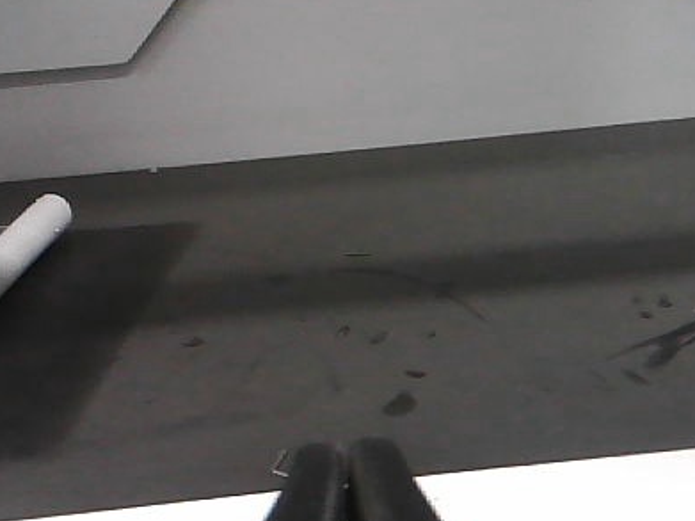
[request] Checking: how far is the spot at (x=148, y=91) from the black counter near (x=507, y=303) (centimeters)? A rough figure will do.
[reply] About 59 centimetres
[request] Checking: how far is the spot at (x=416, y=86) from the spot at (x=356, y=429) (centimeters)? A rough figure will do.
[reply] About 66 centimetres
[request] Checking: how far is the spot at (x=509, y=0) from the spot at (x=621, y=354) (centimeters)? A rough figure will do.
[reply] About 61 centimetres
[request] Checking: how far is the spot at (x=503, y=59) from the spot at (x=100, y=512) (centimeters)? A rough figure will do.
[reply] About 79 centimetres
[request] Which sits closer to the camera, the black counter near (x=507, y=303) or the spot at (x=100, y=512), in this frame?
[reply] The spot at (x=100, y=512)
[request] Verify: the spot at (x=356, y=429) has smaller depth from the camera than the spot at (x=148, y=91). Answer yes or no.
[reply] Yes
[request] What's the range from the camera to the spot at (x=503, y=59) (centimeters)? A rough figure will do.
[reply] About 104 centimetres
[request] what is distance of the spot at (x=621, y=354) to the camera
(Unit: centimeters) A rough figure will do.
[reply] About 52 centimetres
